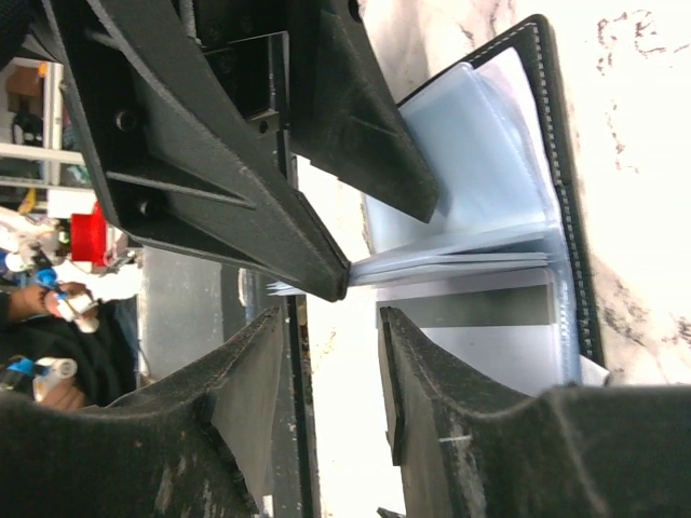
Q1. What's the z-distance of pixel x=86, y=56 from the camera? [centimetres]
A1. 10.9 cm

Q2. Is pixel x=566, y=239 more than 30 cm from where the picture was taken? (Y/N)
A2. N

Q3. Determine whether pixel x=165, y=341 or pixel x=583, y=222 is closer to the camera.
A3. pixel x=583, y=222

